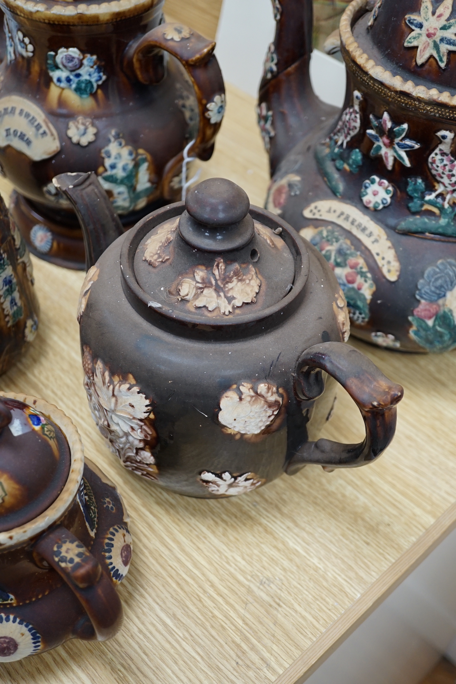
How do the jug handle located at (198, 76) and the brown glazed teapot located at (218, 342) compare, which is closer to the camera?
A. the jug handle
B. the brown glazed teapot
B.

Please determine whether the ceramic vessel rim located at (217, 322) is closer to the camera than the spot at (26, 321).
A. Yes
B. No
A.

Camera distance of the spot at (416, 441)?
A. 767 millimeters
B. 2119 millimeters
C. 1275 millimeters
A.

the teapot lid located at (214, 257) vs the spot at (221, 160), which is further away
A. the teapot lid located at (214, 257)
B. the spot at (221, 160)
B.

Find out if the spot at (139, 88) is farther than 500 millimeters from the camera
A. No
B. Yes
B.

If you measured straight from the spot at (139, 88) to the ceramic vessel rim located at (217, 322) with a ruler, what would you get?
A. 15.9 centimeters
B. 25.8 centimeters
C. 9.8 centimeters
B.

